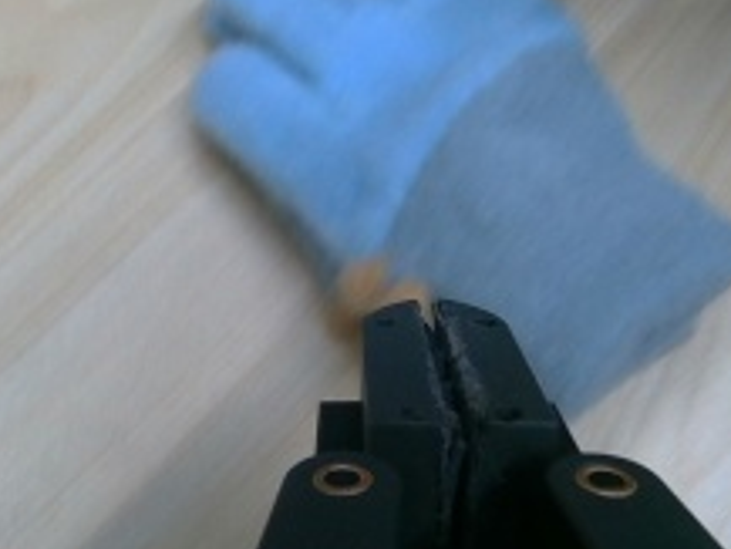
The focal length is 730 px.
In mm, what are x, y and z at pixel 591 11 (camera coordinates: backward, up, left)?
(-206, 72, -62)

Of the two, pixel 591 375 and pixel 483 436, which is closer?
pixel 483 436

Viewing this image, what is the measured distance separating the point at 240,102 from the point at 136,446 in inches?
3.03

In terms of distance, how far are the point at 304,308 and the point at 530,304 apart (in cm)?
4.7

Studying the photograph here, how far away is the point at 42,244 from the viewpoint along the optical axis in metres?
0.154

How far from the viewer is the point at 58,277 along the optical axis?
0.495 ft

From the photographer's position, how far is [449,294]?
0.138 meters

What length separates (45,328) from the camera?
146 millimetres

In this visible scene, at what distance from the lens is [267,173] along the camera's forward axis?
0.157 m

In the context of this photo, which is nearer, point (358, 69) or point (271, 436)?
point (271, 436)

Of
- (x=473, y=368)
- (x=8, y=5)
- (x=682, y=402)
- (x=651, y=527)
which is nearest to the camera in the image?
(x=651, y=527)

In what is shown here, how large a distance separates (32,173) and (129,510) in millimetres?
77

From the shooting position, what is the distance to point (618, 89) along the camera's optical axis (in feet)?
0.637

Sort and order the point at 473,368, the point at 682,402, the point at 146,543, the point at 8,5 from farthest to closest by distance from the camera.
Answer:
the point at 8,5 > the point at 682,402 > the point at 146,543 > the point at 473,368

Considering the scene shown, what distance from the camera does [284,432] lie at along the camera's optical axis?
0.467ft

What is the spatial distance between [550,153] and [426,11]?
4.9cm

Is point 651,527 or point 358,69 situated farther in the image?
point 358,69

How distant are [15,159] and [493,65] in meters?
0.109

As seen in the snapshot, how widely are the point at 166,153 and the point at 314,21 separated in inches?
1.79

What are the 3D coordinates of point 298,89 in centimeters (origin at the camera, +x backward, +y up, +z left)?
(-16.6, 4.1, 1.5)

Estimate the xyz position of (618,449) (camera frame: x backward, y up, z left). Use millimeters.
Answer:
(-150, -36, -52)

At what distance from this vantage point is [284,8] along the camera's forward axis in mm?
172

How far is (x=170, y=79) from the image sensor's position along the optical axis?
0.177 m
